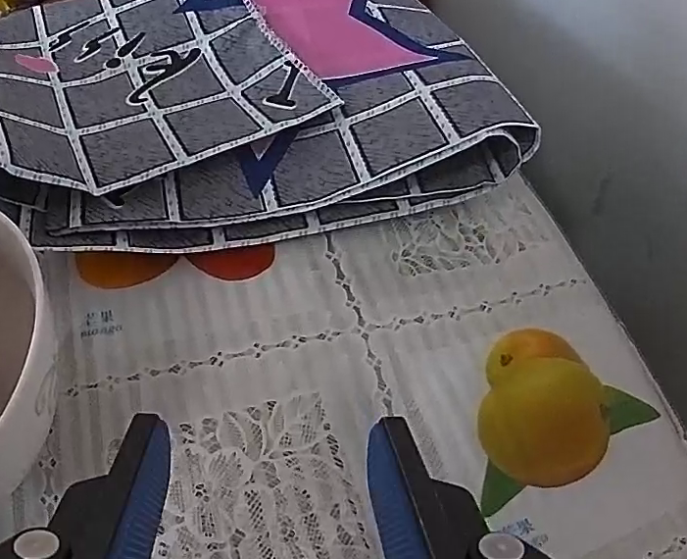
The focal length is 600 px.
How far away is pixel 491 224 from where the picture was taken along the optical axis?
0.273 m

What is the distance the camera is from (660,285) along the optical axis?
1.218 feet

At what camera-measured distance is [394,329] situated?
0.231m

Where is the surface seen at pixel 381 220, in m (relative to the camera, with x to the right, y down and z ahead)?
(0.017, -0.026, 0.265)

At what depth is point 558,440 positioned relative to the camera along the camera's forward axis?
20.6 cm

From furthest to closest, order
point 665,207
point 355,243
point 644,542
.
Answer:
point 665,207 > point 355,243 > point 644,542

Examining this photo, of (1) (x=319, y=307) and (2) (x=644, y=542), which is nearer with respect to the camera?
(2) (x=644, y=542)

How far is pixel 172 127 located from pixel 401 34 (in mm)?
131

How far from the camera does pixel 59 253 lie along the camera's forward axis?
0.237 m

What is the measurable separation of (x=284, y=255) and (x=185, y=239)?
4.1 cm

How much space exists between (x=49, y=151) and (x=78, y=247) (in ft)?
0.138

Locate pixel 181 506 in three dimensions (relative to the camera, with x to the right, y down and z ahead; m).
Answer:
(-0.050, 0.073, 0.178)

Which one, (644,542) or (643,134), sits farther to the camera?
(643,134)

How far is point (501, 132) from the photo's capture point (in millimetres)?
235

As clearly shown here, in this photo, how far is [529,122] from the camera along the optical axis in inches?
9.37

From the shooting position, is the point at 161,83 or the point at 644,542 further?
the point at 161,83

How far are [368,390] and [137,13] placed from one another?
9.04 inches

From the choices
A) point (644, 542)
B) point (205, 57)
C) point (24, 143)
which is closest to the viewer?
point (644, 542)

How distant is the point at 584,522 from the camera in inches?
7.33

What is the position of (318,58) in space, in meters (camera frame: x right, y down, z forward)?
(-0.011, -0.110, 0.286)

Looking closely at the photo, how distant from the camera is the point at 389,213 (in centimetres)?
25.3

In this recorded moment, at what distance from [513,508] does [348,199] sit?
5.39 inches

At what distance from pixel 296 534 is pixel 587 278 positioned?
0.558 feet
